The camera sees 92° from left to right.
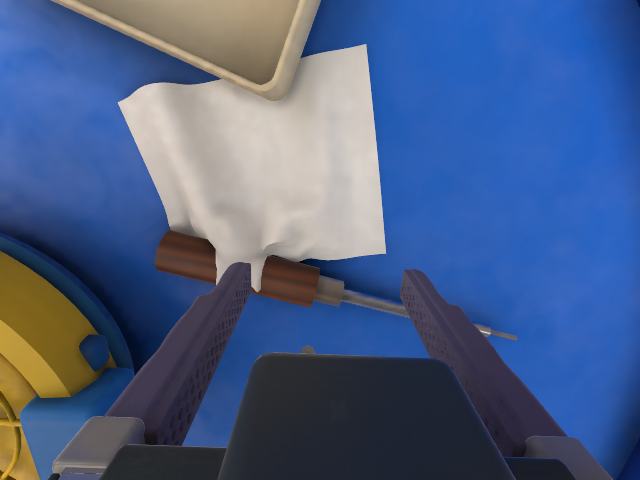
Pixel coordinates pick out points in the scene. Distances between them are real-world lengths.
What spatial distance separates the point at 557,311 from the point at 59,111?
39.7cm

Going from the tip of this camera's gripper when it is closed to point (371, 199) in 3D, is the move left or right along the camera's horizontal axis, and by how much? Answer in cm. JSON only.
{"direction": "right", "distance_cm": 3.4}

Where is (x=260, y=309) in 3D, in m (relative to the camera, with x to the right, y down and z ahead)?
(-0.049, 0.057, 0.252)

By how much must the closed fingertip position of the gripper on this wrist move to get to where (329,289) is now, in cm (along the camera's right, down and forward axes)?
(0.3, 1.4, 5.3)

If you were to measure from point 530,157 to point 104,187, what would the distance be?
30.1 cm

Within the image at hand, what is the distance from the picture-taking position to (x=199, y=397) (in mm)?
95

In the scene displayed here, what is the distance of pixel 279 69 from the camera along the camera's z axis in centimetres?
15.2

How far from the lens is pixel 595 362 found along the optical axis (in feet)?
0.88

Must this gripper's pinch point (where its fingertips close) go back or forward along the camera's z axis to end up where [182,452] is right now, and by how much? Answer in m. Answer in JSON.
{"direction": "back", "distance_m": 0.113}

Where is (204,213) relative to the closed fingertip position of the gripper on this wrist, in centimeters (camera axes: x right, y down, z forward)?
(-7.9, -3.9, 3.5)

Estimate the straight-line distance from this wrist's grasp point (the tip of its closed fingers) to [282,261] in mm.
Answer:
62

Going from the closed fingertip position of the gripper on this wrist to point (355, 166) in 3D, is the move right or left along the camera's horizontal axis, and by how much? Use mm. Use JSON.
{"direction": "right", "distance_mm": 21}

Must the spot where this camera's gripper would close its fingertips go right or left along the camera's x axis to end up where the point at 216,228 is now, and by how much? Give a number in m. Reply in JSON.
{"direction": "left", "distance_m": 0.073}

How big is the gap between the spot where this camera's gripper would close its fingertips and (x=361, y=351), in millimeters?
127

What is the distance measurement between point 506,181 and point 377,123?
10.2 centimetres

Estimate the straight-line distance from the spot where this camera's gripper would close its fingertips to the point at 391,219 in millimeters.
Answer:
86

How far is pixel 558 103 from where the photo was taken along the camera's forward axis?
20.3 cm

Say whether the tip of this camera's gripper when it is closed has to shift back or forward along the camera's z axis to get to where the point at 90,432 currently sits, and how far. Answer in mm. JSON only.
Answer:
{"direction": "back", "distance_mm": 102}

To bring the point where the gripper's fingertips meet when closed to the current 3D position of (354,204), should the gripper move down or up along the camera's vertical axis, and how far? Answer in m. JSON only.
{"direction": "up", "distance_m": 0.047}

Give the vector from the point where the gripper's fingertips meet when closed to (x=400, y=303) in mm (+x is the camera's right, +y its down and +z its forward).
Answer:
(57, 26, 66)
